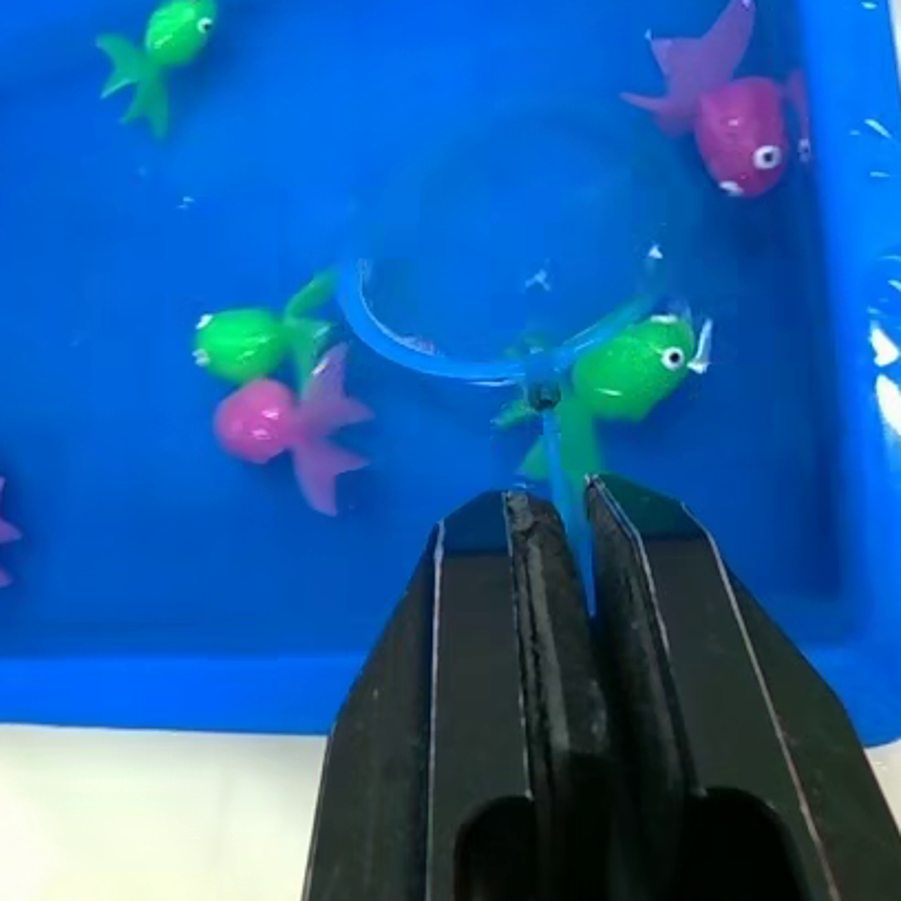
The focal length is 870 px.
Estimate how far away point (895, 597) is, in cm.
9.9
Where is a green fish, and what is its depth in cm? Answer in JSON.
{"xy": [634, 369], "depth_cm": 14.2}
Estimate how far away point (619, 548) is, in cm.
7.7
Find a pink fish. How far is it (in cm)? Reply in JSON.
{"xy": [274, 425], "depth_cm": 18.3}
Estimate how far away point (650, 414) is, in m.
0.15
